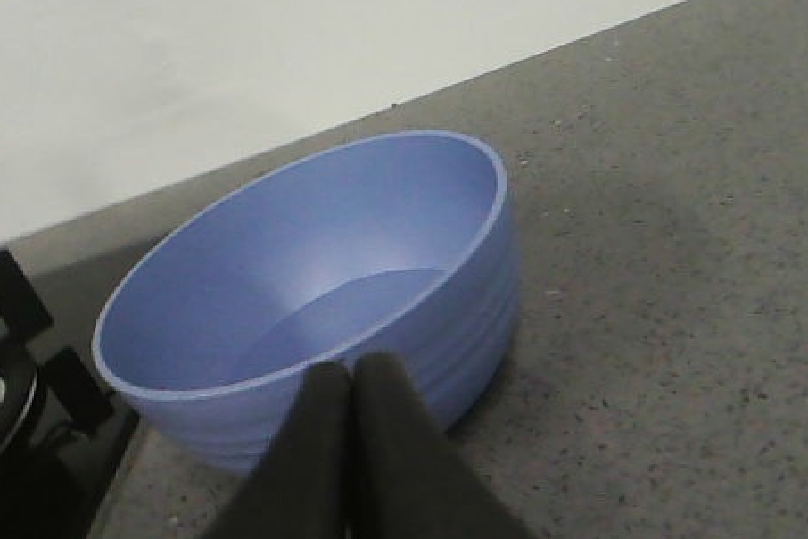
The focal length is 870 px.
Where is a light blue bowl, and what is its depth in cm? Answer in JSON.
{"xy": [377, 245], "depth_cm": 36.5}
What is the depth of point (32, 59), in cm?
60.8
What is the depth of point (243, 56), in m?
0.598
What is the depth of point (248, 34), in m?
0.591
